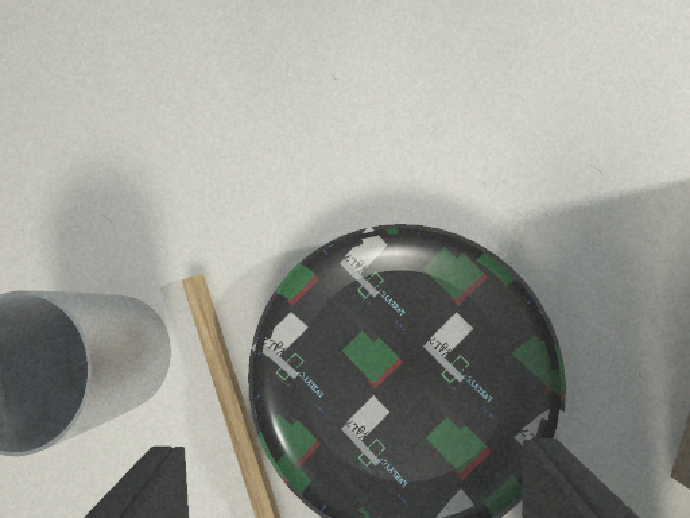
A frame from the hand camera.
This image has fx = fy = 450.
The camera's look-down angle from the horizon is 81 deg.
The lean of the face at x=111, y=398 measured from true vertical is 1 deg.
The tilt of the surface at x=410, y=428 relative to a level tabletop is 0 deg.
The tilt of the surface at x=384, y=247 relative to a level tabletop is 32 deg.
